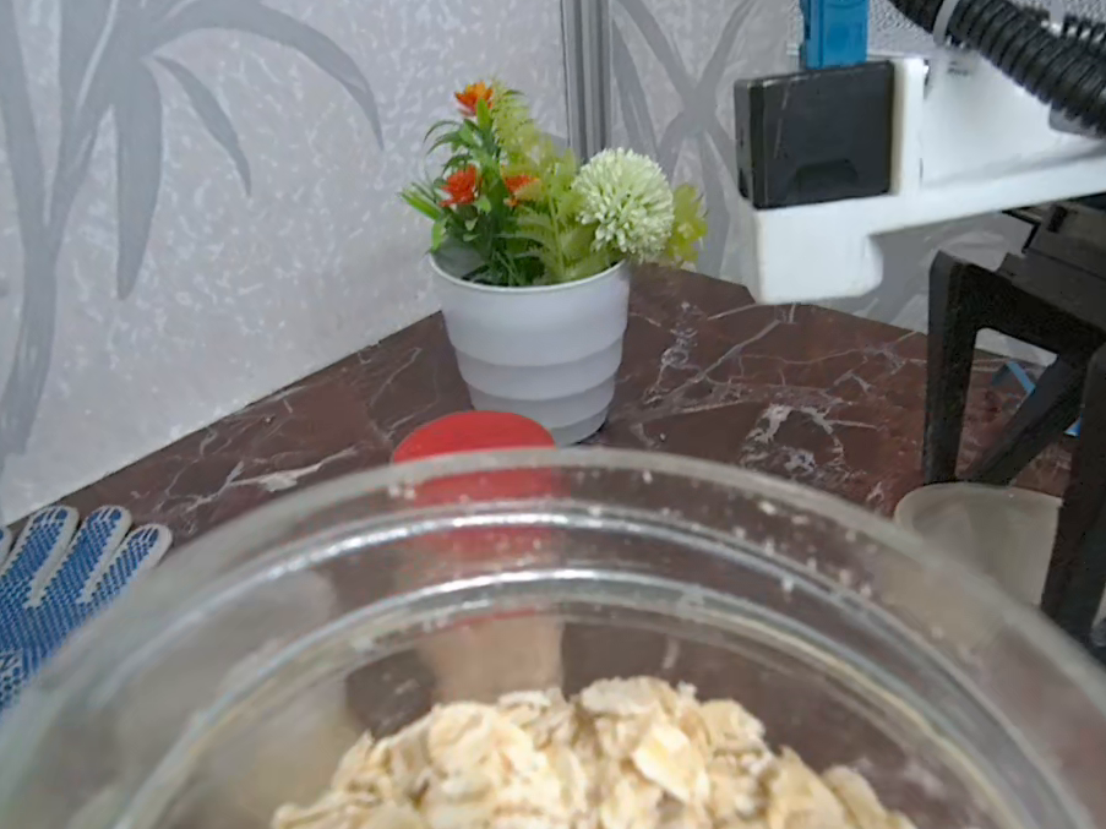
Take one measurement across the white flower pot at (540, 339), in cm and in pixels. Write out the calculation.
Physical size ≈ 10.5 cm
Edge pixels: (456, 353), (620, 353)
Apparent size = 620 - 456 = 164 px
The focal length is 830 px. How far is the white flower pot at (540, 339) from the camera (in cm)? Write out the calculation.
Distance from the camera = focal length × physical size / apparent size = 830 × 10.5 / 164 = 53.1 cm
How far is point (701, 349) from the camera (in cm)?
67.2
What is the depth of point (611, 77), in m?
0.82
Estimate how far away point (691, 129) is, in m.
0.79
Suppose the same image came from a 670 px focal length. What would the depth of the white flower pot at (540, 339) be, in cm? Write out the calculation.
Distance from the camera = focal length × physical size / apparent size = 670 × 10.5 / 164 = 42.9 cm
